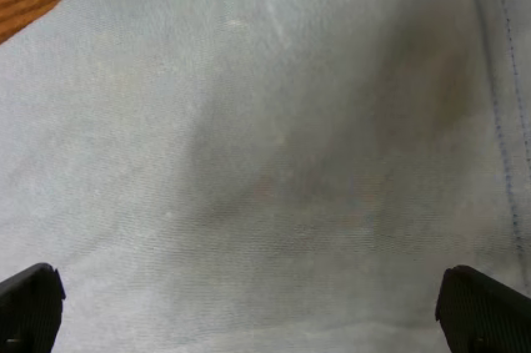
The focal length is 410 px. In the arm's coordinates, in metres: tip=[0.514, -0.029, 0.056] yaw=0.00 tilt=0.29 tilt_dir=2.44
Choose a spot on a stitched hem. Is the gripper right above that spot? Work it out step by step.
Stitched hem: pixel (530, 129)
Going straight down, the gripper lands at: (285, 195)
Error right in the image ≈ 0.076 m
Error up in the image ≈ 0.030 m
Image right, in the arm's axes = (cos(yaw), sin(yaw)) = (cos(0.00), sin(0.00)) = (1.000, 0.000)
Image up, in the arm's axes = (-sin(yaw), cos(yaw)) = (0.000, 1.000)
Move = error right * image right + error up * image up = 0.076 * (1.000, 0.000) + 0.030 * (0.000, 1.000) = (0.076, 0.030) m
New position = tip + move = (0.514, -0.029) + (0.076, 0.030) = (0.590, 0.001) m
Distance to move = sqrt(0.076^2 + 0.030^2) = 0.082 m
Lined up (within 0.02 m)? 0.082 >= 0.02, so no
